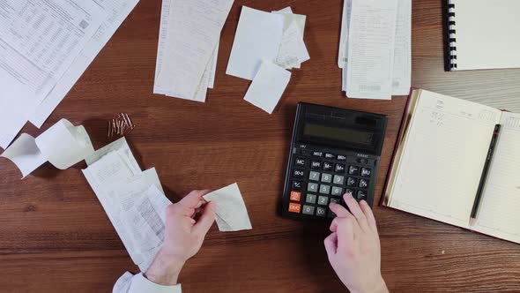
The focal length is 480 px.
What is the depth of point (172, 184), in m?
0.811
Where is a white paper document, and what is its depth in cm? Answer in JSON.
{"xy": [130, 201], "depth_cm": 80.7}
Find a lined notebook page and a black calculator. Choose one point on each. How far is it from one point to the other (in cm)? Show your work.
Lined notebook page: at (443, 158), depth ≈ 80.4 cm
Black calculator: at (331, 160), depth ≈ 79.0 cm
Gap in the image plane ≈ 18.9 cm
Depth gap = 80.4 − 79.0 = 1.4 cm
Straight-line distance = √(gap in the image plane² + depth gap²) = √(18.9² + 1.4²) = 19.0 cm
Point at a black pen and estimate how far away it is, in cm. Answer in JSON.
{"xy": [486, 170], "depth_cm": 80.5}
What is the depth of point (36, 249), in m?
0.806
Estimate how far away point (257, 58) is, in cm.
80.6
